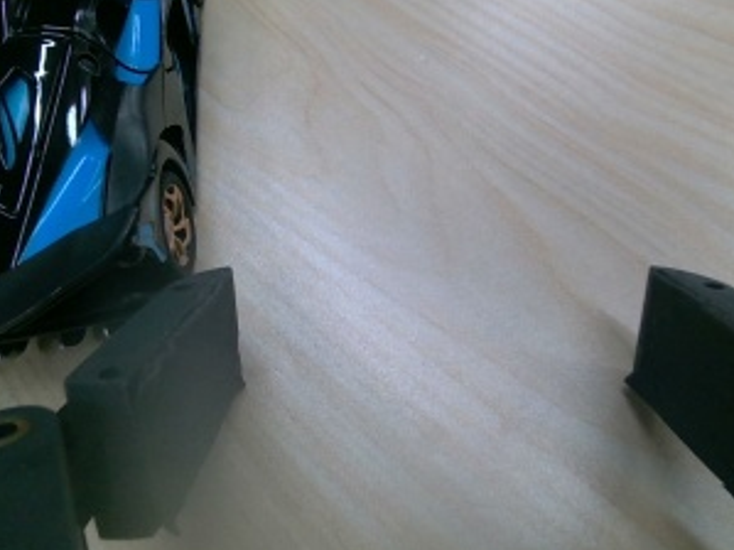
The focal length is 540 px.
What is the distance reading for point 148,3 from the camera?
0.122 metres

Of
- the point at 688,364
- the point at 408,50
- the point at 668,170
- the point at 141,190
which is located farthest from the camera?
the point at 408,50

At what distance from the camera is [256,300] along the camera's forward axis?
11.2cm

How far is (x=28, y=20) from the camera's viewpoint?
0.350ft

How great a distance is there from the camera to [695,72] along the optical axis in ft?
0.450

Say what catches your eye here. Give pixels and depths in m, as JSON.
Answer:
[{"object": "car", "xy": [18, 158], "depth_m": 0.096}]

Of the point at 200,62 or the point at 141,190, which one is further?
the point at 200,62

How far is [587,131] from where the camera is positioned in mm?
129

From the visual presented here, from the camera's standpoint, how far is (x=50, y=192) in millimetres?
94

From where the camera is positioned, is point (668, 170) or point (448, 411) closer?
point (448, 411)

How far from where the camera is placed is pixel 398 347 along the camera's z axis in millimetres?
106

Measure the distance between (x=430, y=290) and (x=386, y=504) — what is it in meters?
0.042

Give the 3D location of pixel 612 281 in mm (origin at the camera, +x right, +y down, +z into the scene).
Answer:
(52, 1, 110)

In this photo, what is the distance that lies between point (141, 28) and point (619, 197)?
0.373 feet

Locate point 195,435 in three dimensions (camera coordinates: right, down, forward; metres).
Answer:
(-0.024, 0.023, 0.077)

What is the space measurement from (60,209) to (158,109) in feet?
0.102

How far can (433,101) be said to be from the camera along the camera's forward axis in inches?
5.38

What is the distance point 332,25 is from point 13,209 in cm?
9.9
